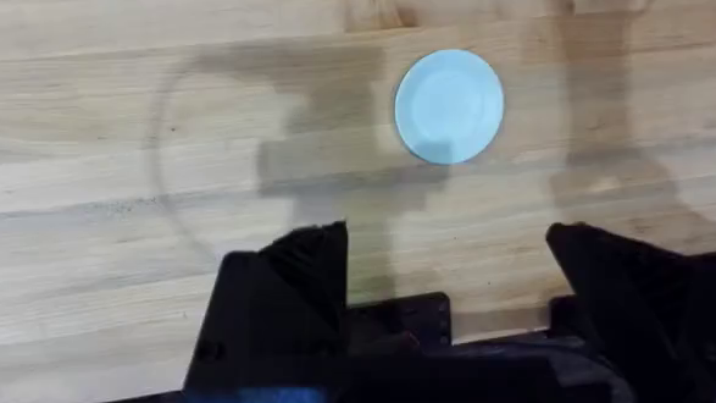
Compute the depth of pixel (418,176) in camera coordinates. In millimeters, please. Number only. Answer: 479
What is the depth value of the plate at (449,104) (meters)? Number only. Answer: 0.460
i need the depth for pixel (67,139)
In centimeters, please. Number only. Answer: 41.7
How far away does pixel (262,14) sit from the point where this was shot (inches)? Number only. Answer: 16.4
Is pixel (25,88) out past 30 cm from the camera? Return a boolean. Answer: True
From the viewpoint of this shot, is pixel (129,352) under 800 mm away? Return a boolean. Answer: True
